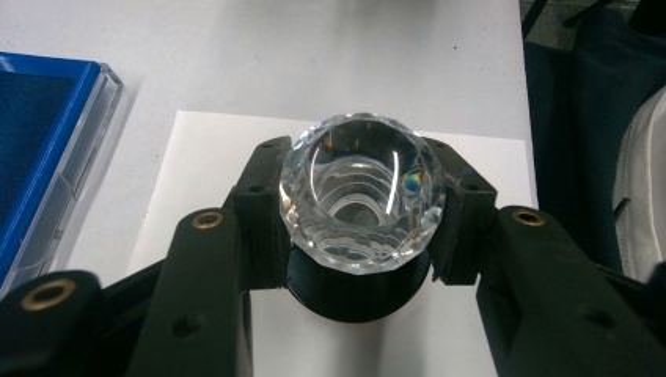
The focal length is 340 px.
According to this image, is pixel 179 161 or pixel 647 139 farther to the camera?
pixel 647 139

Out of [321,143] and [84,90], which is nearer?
[321,143]

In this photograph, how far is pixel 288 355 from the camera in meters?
0.115

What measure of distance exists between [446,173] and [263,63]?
11.0 cm

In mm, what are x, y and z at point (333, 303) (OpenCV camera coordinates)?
(0, 35, 104)

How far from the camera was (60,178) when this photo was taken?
12.6 centimetres

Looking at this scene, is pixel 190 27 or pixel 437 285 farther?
pixel 190 27

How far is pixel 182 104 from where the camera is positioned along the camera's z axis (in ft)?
0.492

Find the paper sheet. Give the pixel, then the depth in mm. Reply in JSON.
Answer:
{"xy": [204, 157], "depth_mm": 141}

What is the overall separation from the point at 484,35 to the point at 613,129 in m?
0.096

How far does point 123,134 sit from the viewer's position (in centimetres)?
14.5

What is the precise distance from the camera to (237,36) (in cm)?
16.3

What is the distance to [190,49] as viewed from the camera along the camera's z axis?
0.527 ft

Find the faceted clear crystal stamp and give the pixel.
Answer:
(362, 192)

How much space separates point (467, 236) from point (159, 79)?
0.147 metres

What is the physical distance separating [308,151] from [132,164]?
8.7cm

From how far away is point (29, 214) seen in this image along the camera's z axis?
0.117 meters

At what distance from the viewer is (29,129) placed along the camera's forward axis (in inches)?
5.07

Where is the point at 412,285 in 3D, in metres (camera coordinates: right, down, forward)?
(0.025, 0.030, 0.107)
